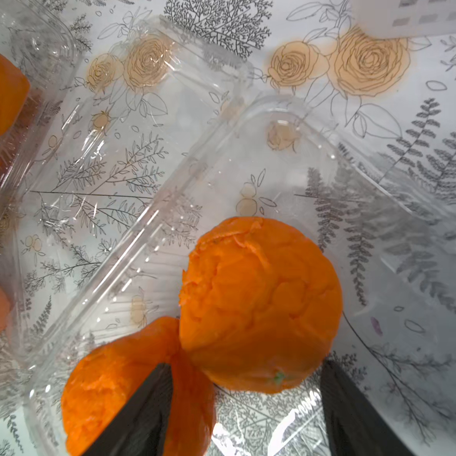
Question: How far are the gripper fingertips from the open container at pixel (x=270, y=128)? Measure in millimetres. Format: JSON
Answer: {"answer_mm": 123}

